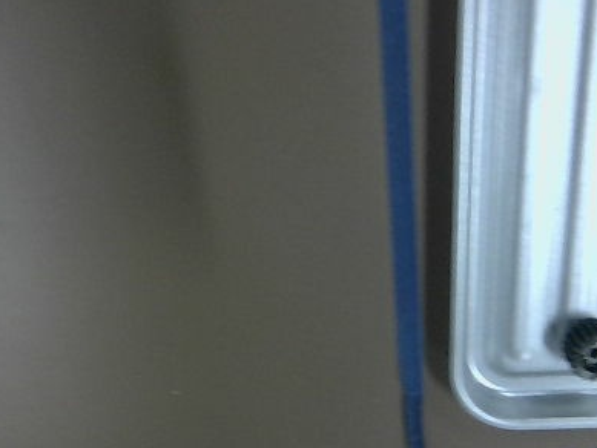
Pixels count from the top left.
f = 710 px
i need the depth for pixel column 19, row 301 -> 29.3 cm
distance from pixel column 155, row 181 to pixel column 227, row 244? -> 3.7 cm
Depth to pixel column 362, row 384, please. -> 29.7 cm
